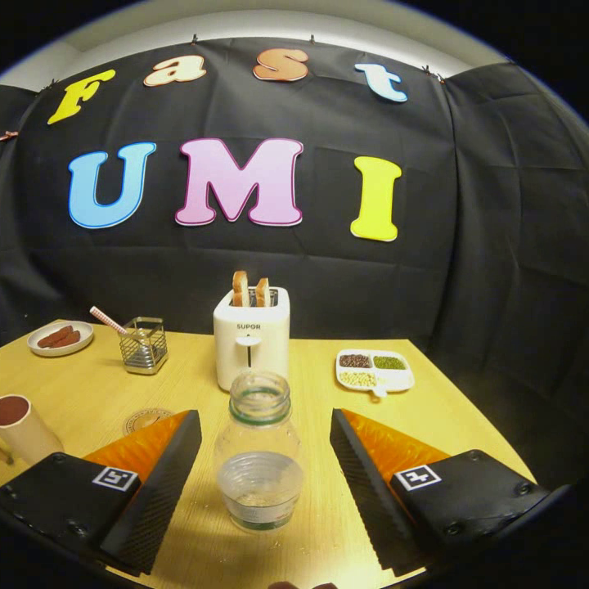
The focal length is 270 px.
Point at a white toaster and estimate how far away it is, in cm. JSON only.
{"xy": [249, 328], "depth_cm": 40.2}
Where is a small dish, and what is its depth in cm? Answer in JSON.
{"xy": [50, 352], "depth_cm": 47.9}
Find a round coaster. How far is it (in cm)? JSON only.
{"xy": [144, 418], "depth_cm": 34.4}
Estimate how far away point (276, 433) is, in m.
0.14
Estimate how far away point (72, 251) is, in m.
0.70
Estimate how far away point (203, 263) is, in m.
0.72
